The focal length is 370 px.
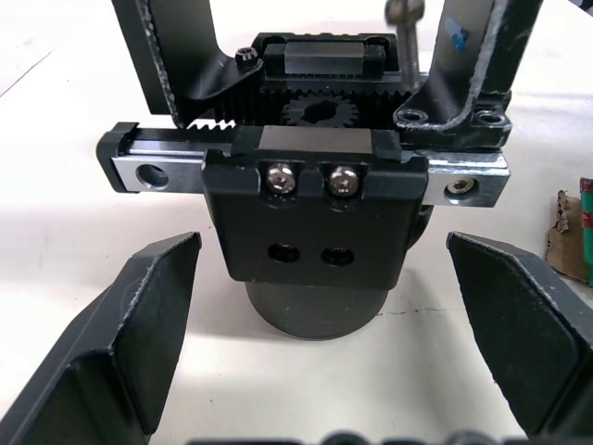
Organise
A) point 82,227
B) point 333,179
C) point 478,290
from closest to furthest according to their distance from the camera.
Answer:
point 333,179 → point 478,290 → point 82,227

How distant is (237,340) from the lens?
0.105 meters

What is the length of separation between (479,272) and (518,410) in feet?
0.093

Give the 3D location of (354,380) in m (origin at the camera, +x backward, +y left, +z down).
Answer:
(-0.097, -0.015, 0.043)

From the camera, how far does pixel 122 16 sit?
6.0 centimetres

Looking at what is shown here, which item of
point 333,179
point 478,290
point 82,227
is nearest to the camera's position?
point 333,179

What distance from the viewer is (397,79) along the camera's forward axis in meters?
0.085

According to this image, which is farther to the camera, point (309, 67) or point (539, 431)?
point (309, 67)

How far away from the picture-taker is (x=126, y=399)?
0.063m

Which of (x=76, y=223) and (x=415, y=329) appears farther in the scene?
(x=76, y=223)

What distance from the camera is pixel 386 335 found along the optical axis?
0.105 m

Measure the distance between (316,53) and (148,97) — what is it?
3.9 cm

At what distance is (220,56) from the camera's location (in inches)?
3.29

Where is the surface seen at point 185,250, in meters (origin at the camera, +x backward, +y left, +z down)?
(-0.095, 0.029, 0.008)

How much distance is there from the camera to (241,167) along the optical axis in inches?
2.51

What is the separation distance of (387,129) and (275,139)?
33 millimetres

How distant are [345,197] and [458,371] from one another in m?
0.066

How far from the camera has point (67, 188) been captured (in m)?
0.152

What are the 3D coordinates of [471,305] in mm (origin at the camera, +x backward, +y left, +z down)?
(-86, -42, 20)

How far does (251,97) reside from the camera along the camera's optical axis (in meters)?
0.086

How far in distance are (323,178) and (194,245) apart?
52 mm

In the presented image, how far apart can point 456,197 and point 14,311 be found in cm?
13.2

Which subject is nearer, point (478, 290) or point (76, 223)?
point (478, 290)
